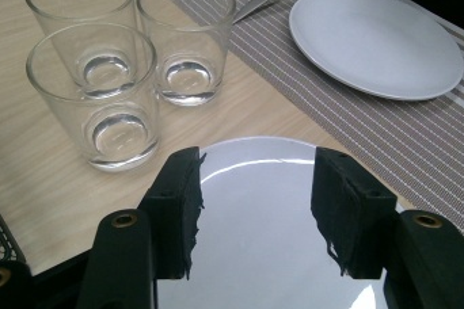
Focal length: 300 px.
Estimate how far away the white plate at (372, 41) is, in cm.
32.8
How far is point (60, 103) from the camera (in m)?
0.158
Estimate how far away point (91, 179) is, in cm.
22.4
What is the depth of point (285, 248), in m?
0.205
